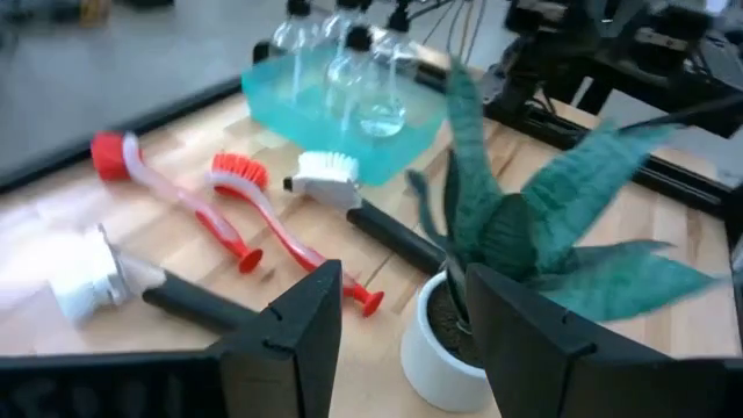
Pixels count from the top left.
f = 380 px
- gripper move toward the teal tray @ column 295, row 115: Left 11.9 centimeters, up 0.5 centimeters, forward 42.8 centimeters
